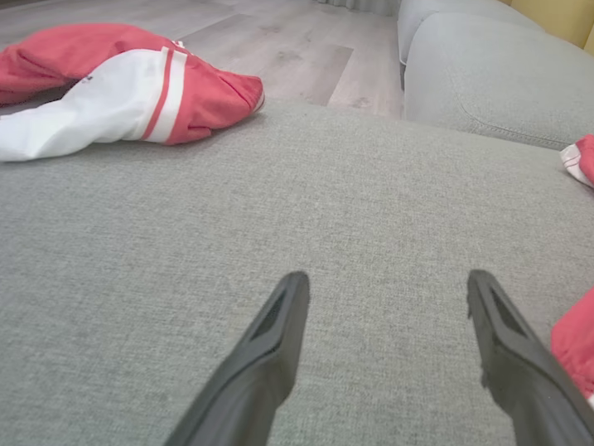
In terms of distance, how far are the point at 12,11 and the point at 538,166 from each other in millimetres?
2395

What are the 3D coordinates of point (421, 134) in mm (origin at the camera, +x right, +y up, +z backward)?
(112, 81, -358)

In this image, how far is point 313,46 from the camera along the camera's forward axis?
217.6 cm

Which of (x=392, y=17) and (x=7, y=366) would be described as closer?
(x=7, y=366)

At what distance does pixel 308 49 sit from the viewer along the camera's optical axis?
2104mm

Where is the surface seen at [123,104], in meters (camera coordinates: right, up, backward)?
(-0.105, 0.073, -0.282)

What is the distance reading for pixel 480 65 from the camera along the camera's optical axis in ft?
2.380

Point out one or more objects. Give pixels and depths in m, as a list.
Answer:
- wooden floor [186,16]: 2.345 m

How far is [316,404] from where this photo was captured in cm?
14.6

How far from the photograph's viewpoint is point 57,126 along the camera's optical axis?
0.279m

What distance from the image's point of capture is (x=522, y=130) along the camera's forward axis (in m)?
0.533

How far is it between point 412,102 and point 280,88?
706 mm

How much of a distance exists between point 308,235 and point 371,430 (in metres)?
0.108

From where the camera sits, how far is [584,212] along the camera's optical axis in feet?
0.824

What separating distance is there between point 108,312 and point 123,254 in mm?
34

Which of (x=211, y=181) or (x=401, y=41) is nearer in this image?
(x=211, y=181)

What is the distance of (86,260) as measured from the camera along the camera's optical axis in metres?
0.203

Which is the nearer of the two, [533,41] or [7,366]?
[7,366]
